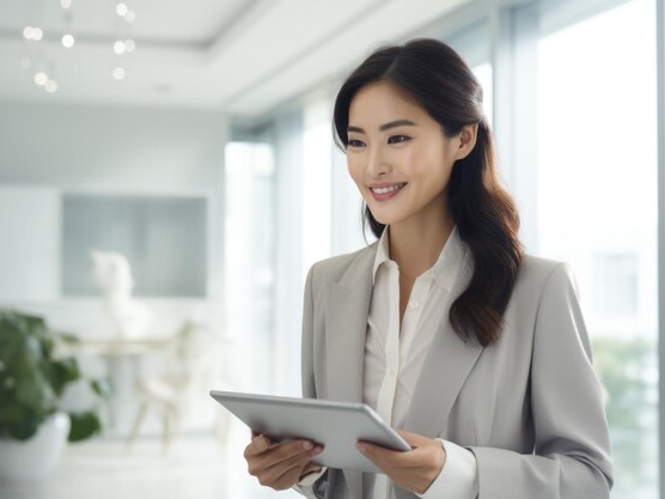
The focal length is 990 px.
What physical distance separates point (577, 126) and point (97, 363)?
5.22 meters

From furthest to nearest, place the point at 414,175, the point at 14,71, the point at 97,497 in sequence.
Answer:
1. the point at 14,71
2. the point at 97,497
3. the point at 414,175

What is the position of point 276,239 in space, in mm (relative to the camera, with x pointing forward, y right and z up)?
(8204, -460, 79)

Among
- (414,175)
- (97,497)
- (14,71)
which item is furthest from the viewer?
(14,71)

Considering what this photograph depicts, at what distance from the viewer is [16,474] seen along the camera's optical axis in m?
6.10

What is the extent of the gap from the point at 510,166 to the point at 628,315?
925 mm

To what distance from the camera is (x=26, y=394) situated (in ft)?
19.7

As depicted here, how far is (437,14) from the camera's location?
5024 millimetres

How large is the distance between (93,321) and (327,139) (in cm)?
247

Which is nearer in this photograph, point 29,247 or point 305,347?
point 305,347

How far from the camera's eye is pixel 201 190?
330 inches

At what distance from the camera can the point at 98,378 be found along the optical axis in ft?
22.3

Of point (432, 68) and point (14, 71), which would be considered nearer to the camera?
point (432, 68)

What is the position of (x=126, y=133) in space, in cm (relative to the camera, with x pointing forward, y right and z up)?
(829, -172, 97)

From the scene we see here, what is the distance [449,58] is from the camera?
5.16ft

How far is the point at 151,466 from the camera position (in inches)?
272

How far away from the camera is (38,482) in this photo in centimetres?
615

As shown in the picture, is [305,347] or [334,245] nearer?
[305,347]

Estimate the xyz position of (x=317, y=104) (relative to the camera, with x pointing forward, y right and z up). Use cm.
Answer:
(728, -11, 106)

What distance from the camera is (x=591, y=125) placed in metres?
3.95

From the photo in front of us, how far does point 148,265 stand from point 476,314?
690 cm

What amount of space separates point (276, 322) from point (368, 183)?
21.5 ft

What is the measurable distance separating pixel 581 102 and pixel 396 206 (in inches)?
106
